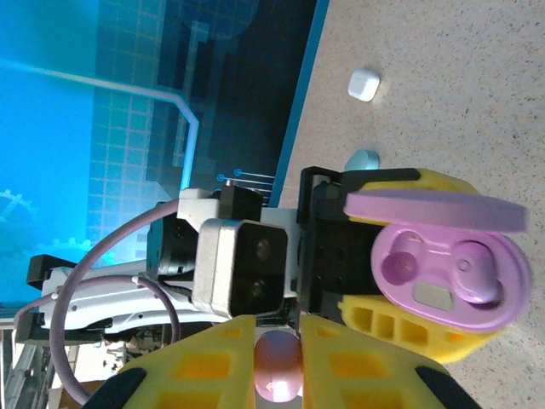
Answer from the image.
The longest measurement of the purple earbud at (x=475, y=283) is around 22 millimeters.
